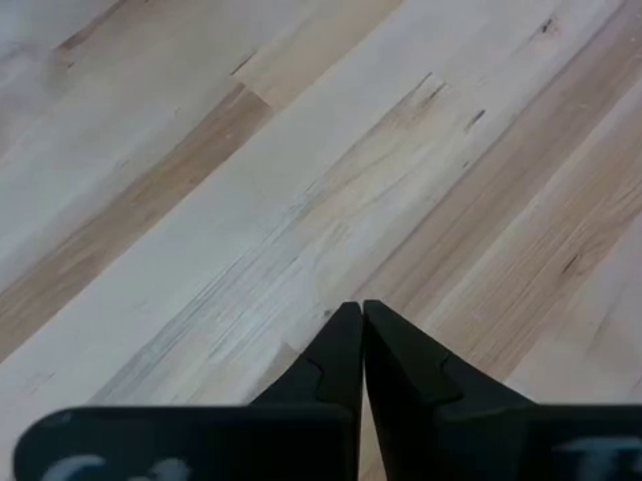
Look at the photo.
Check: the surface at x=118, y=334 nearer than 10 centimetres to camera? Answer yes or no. no
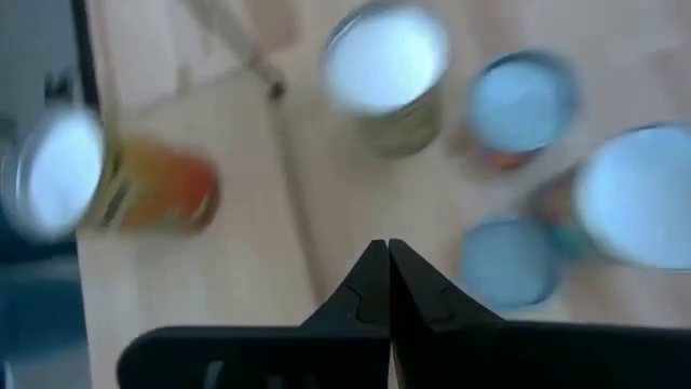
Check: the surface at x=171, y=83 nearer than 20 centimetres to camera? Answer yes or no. no
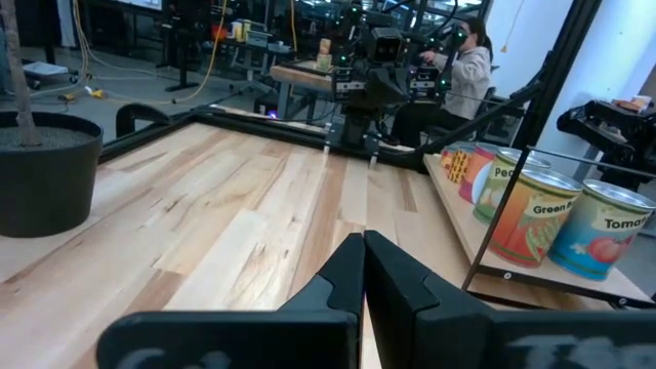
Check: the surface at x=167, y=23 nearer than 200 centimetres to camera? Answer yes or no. no
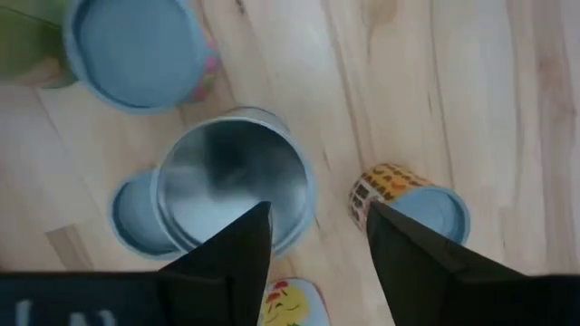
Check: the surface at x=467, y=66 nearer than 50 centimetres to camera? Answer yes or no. yes
